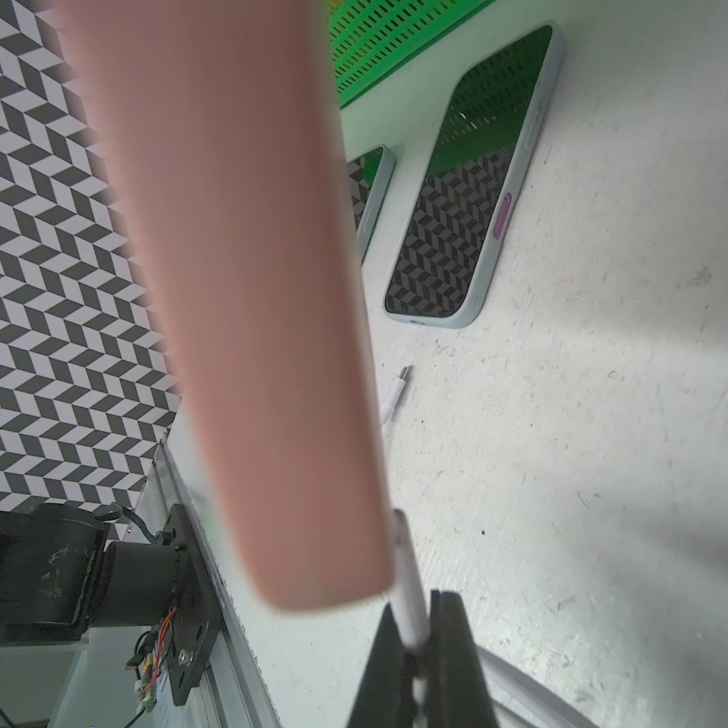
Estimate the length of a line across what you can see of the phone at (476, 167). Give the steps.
Physical span ≈ 15.0 cm
Endpoints: (425, 324), (519, 38)
Span in the image = √((519 - 425)² + (324 - 38)²) = 301 px
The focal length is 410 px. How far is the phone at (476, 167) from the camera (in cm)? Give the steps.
Depth = focal length · physical span / span in the image = 410 · 15.0 / 301 = 20.4 cm
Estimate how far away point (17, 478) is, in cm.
54.1
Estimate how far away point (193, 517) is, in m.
0.389
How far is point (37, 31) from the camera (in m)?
0.460
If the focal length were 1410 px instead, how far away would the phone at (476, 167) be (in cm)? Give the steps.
Depth = focal length · physical span / span in the image = 1410 · 15.0 / 301 = 70.3 cm
